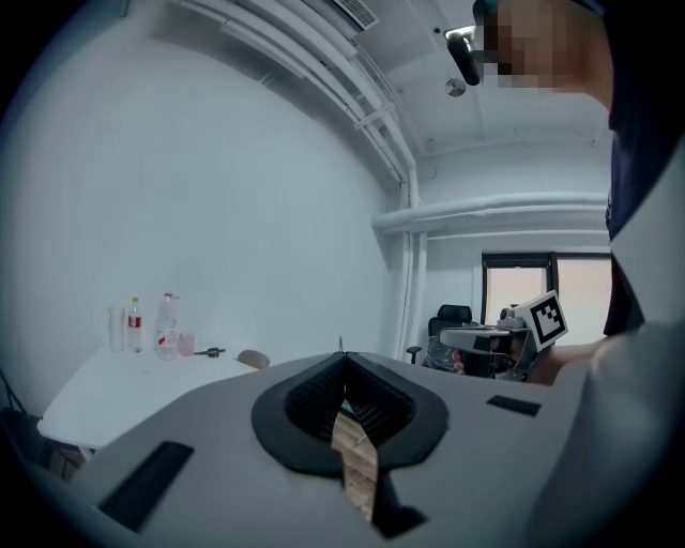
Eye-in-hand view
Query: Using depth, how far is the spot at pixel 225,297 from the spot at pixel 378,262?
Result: 5.5 ft.
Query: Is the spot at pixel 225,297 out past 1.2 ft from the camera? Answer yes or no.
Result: Yes.
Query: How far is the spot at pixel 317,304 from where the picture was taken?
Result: 4.2 ft.
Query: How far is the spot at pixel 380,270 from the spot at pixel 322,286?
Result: 3.2 ft.
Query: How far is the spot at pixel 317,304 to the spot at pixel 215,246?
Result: 2.7 ft.
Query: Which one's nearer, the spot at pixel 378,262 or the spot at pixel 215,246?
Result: The spot at pixel 215,246.
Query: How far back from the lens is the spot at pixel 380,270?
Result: 6.7 ft.
